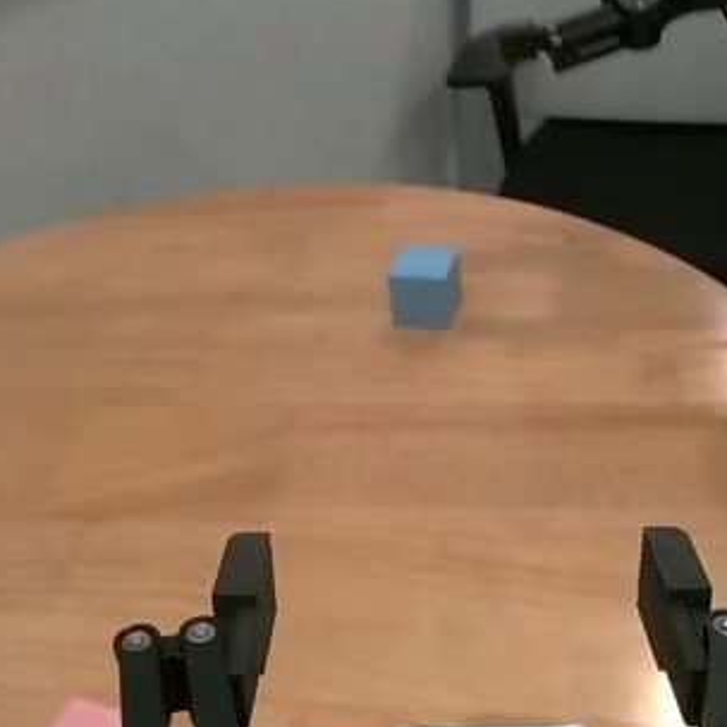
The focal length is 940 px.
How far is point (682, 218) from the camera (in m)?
1.206
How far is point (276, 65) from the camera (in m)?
1.009
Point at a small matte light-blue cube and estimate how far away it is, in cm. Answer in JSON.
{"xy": [426, 269], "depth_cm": 46.1}
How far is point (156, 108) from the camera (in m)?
0.832
